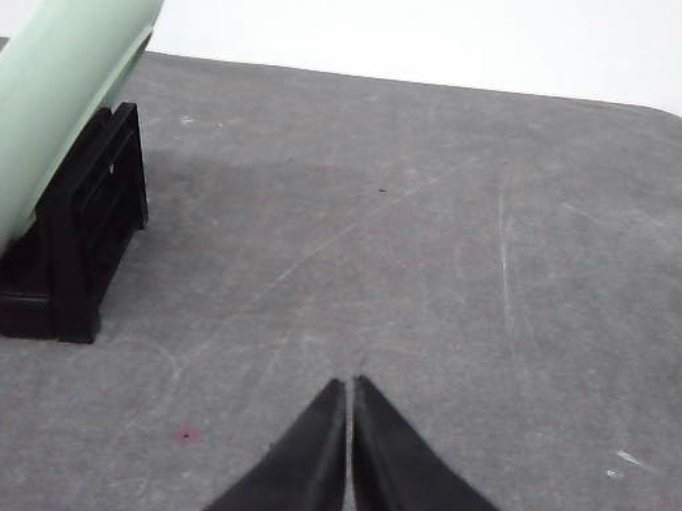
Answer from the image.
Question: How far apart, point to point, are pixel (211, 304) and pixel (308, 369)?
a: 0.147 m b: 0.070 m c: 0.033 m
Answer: b

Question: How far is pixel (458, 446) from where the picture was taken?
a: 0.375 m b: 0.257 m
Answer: b

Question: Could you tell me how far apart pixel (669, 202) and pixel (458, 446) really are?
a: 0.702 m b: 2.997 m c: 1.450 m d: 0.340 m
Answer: d

